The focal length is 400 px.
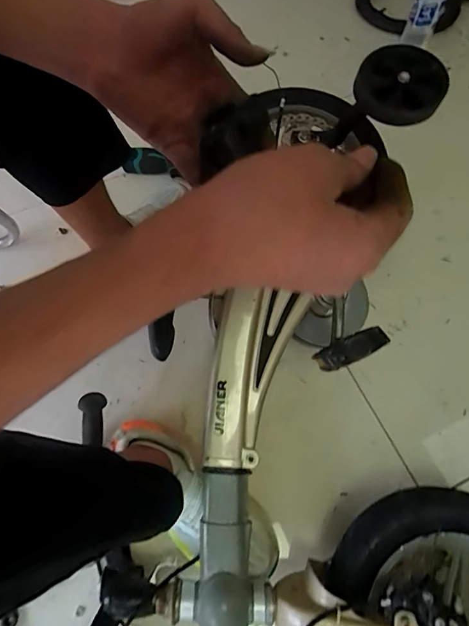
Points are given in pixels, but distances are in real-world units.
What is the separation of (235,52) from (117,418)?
0.593 meters

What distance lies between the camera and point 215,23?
0.216m

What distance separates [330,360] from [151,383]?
37.5cm

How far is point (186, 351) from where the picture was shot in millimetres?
722

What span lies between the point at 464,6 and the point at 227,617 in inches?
57.42

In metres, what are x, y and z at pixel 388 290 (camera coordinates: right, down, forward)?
(0.292, -0.048, 0.765)

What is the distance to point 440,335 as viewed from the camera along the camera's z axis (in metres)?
0.732

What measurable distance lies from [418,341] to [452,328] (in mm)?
69

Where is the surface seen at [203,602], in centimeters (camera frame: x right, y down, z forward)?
(-3.7, 32.9, 51.6)

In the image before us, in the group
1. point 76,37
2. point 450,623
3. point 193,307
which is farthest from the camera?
point 193,307

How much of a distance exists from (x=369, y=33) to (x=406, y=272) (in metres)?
0.793

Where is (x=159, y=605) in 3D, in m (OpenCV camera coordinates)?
(-0.090, 0.338, 0.522)

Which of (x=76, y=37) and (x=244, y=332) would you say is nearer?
(x=76, y=37)

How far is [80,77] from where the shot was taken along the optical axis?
0.785 feet

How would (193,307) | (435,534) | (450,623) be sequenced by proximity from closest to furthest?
(450,623) < (435,534) < (193,307)

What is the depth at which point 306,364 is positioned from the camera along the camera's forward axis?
0.695 meters

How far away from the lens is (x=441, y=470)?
653mm

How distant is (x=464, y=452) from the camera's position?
66.3 cm

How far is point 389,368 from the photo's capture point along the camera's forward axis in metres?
0.709

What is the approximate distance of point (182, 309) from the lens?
0.737 metres

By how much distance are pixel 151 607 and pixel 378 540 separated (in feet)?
0.923

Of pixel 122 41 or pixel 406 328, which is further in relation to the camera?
pixel 406 328

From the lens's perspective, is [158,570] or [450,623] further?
[158,570]
